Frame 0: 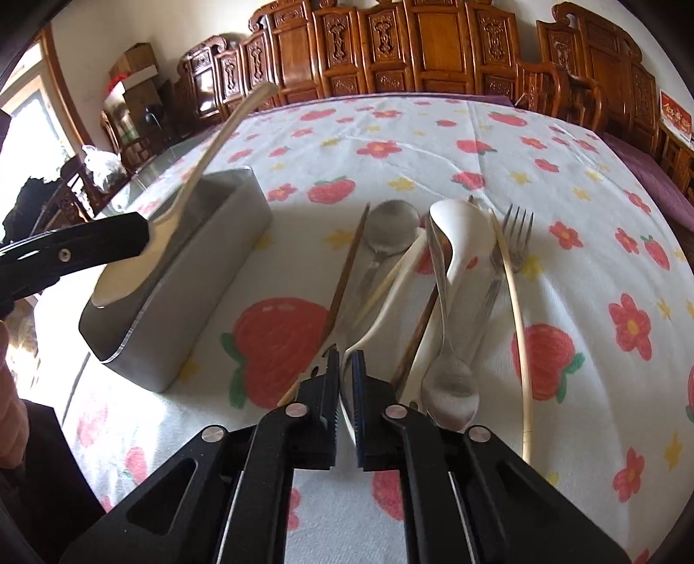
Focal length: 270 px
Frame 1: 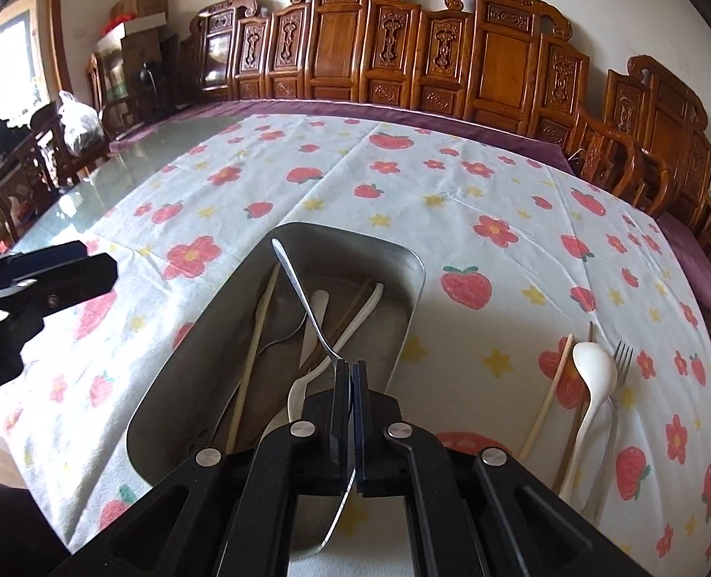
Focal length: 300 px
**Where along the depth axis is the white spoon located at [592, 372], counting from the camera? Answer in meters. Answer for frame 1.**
Around 0.176 m

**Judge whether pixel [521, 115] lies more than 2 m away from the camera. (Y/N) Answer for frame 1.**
N

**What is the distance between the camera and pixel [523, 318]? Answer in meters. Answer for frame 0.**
Around 0.139 m

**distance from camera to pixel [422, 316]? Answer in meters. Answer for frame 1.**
Around 0.240 m

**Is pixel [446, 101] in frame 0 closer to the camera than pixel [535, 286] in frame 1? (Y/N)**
N

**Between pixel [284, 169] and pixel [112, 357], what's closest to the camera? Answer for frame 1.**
Pixel [112, 357]

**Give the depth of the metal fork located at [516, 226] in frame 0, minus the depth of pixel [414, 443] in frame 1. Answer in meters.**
0.112 m

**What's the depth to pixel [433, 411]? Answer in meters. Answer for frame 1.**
Around 0.187 m

